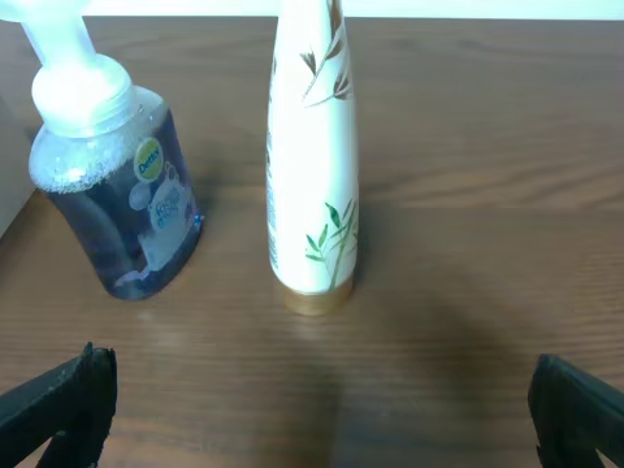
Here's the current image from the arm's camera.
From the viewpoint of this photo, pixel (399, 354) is 231 mm away.
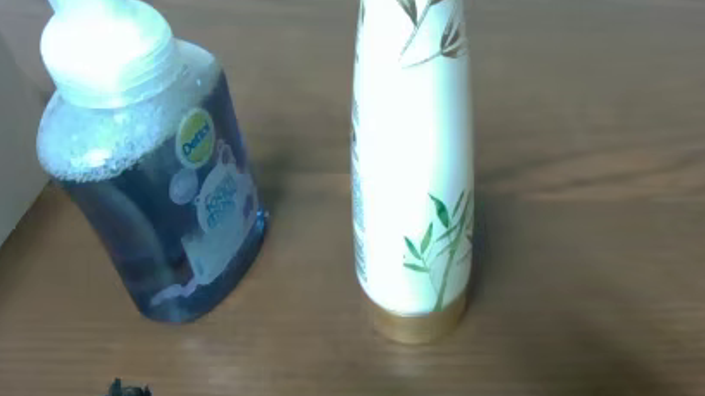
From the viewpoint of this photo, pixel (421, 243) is 199 mm away.
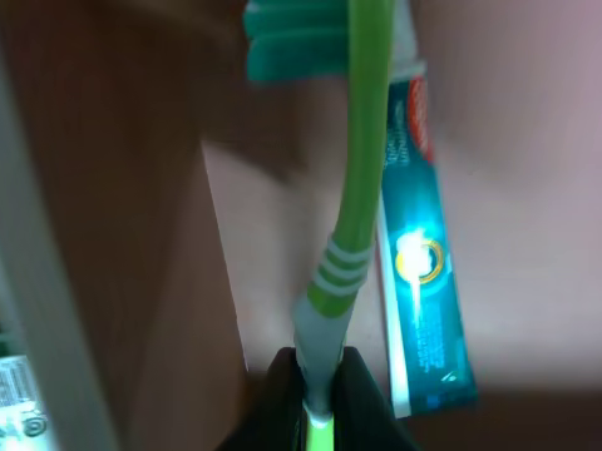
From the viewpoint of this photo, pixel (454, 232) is 140 mm away.
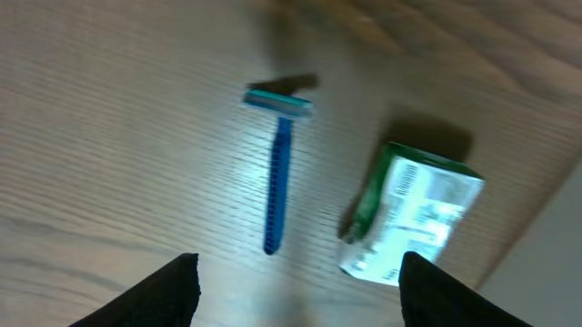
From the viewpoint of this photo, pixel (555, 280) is 216 mm away.
